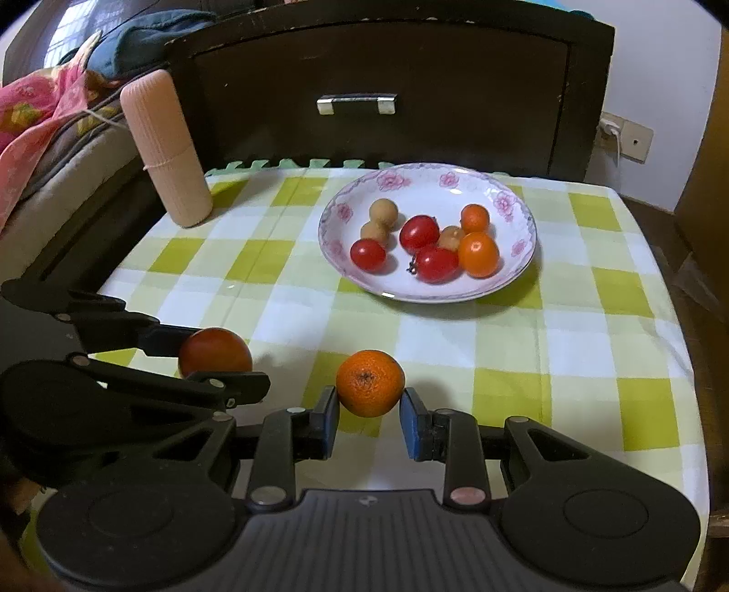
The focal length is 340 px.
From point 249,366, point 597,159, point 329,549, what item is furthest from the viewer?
point 597,159

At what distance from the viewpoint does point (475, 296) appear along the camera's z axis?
0.710ft

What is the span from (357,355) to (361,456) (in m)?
0.088

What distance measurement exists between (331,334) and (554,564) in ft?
0.745

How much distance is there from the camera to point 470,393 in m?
0.213

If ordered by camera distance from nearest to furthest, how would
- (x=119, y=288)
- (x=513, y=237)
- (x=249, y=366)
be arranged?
1. (x=249, y=366)
2. (x=513, y=237)
3. (x=119, y=288)

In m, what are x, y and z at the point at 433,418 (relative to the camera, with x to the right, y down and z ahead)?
(0.021, 0.032, 0.104)

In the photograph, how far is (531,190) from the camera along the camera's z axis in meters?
0.329

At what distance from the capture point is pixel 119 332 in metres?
0.144

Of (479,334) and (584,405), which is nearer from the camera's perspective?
(584,405)

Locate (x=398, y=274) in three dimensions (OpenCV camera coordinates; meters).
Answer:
(0.025, -0.034, 0.273)

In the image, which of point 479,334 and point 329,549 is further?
point 479,334

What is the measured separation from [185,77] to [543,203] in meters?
0.495

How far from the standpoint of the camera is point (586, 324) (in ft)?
0.751

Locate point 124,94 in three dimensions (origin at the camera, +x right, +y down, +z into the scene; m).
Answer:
(-0.238, -0.218, 0.212)

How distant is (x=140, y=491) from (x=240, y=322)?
22.9cm

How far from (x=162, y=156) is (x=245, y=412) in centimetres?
26.8

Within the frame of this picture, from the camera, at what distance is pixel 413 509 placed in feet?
0.176

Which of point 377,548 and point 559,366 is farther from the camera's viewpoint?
point 559,366

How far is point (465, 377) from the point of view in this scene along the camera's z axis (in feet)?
0.725

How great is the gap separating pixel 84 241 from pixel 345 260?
1.091ft

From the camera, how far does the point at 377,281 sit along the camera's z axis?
0.267 metres

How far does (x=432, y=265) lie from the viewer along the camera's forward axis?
0.248 metres
